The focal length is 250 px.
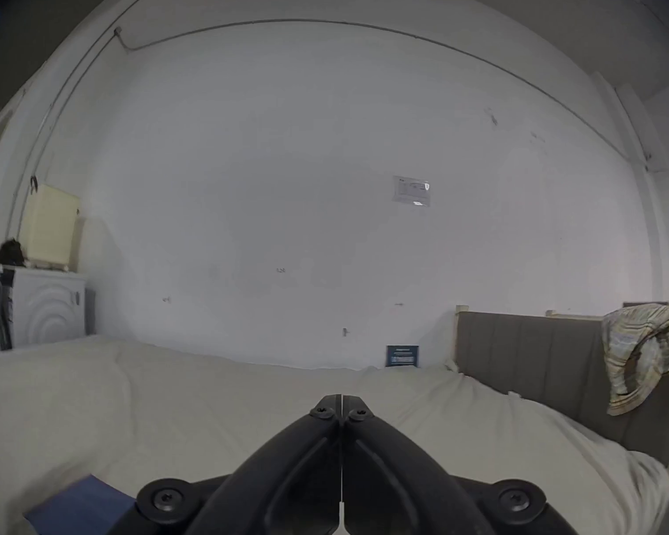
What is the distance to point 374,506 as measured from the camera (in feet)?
0.187

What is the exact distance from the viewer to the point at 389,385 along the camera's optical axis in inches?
34.69

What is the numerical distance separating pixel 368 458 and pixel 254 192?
1.378 metres

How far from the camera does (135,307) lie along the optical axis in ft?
3.783

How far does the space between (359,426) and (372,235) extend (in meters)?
1.257

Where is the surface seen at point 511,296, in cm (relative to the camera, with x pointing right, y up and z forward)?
(111.3, -16.3, 131.8)

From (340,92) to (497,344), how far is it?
1680mm

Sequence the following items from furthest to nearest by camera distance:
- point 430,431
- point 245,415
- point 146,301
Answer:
point 146,301 → point 245,415 → point 430,431

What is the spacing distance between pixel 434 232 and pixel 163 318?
1.582 metres

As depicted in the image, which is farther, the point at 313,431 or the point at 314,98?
the point at 314,98

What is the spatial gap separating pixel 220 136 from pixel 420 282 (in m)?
1.457

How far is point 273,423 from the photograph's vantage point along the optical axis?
1.754ft

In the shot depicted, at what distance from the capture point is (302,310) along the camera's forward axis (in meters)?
1.220

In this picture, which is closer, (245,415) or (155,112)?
(245,415)

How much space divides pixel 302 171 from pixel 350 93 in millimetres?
695

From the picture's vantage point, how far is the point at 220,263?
1.222m

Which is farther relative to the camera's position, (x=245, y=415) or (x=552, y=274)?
(x=552, y=274)

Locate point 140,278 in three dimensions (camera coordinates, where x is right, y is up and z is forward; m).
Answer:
(-1.125, -0.042, 1.177)

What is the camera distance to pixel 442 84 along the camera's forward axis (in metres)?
1.514

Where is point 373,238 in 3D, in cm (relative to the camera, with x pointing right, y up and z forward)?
(20.3, 15.5, 129.6)

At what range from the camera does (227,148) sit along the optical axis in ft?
4.286

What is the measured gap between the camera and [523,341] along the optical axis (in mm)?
670

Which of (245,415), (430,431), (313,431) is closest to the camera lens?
(313,431)
